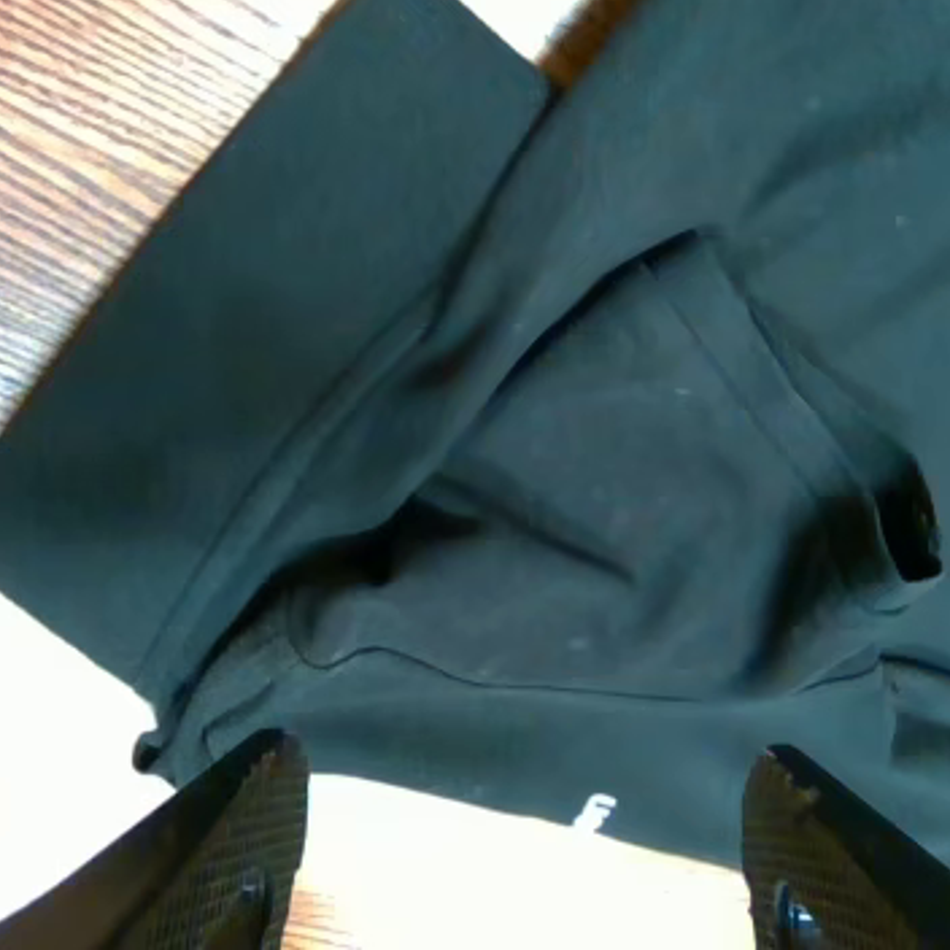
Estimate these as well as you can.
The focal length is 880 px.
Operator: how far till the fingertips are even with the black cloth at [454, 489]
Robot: That'd be 14.7 cm.
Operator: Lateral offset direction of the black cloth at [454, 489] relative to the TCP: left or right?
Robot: Left for the black cloth at [454, 489].
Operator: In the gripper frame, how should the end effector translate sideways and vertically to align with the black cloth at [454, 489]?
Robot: The gripper should go 2.1 cm to the left and 4.2 cm down.
